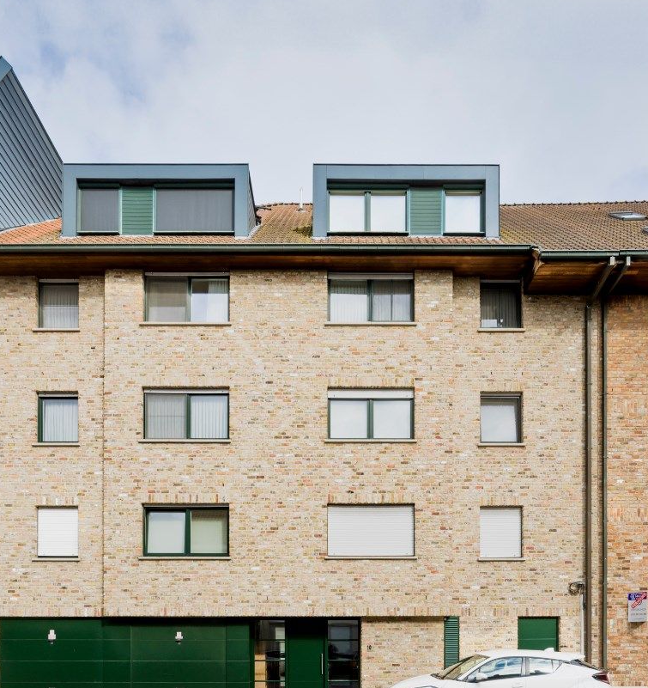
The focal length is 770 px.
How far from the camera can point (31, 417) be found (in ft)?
55.0

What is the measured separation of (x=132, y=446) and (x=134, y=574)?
8.74ft

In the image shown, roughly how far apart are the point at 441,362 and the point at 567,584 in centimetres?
543

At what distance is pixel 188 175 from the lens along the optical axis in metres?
17.7

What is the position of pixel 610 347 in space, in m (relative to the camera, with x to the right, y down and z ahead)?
(6.34, 0.06, 17.41)

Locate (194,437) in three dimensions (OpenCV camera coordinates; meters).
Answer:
(-2.84, 2.04, 16.93)

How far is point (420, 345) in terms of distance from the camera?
17.0 meters

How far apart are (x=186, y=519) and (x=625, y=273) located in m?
10.8

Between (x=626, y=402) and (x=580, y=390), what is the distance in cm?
99

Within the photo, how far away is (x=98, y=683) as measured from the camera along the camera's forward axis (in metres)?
16.7

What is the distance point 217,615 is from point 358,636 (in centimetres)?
304

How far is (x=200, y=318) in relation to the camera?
17.2m

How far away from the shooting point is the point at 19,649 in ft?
54.5

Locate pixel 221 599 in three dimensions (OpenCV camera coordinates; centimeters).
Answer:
(-217, 537, 1650)

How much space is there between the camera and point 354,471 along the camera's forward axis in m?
16.8

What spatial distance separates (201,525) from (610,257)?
10.4m

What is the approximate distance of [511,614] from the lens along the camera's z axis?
17.0 meters

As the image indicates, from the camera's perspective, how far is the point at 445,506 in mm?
16800
